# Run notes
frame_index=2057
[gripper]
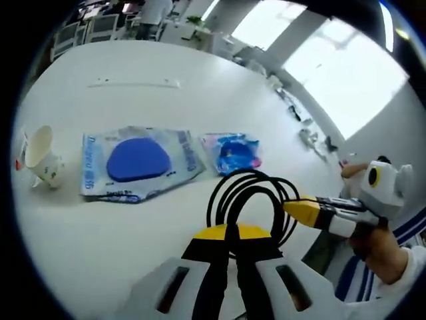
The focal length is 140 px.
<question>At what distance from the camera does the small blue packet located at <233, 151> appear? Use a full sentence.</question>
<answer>The distance between the lens and the small blue packet located at <233, 151> is 31 cm.</answer>
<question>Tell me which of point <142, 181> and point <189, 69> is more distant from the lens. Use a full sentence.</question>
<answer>As for point <142, 181> and point <189, 69>, the farther away is point <189, 69>.</answer>
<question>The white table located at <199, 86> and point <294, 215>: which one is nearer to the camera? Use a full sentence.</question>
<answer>Between the white table located at <199, 86> and point <294, 215>, the one that comes first in depth is point <294, 215>.</answer>
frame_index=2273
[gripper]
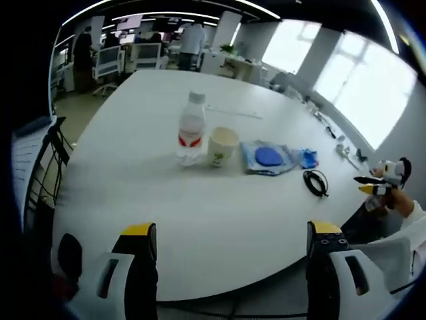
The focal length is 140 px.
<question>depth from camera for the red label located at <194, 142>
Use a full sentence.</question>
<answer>Measured from the camera, the red label located at <194, 142> is 27 cm away.</answer>
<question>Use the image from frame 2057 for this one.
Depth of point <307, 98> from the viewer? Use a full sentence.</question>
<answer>Point <307, 98> has a depth from the camera of 178 cm.</answer>
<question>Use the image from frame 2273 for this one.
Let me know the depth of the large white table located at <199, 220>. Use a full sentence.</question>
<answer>The estimated depth of the large white table located at <199, 220> from the camera is 26 cm.</answer>
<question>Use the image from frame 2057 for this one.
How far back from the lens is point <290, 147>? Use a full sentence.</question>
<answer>In camera coordinates, point <290, 147> has a depth of 53 cm.</answer>
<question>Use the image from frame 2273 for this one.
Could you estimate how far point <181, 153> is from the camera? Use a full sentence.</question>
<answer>From the lens, point <181, 153> is about 30 cm away.</answer>
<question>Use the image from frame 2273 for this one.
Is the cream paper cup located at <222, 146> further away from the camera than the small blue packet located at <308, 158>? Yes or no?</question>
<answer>No</answer>
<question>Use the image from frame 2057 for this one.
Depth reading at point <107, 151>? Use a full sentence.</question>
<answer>The range from the camera to point <107, 151> is 17 cm.</answer>
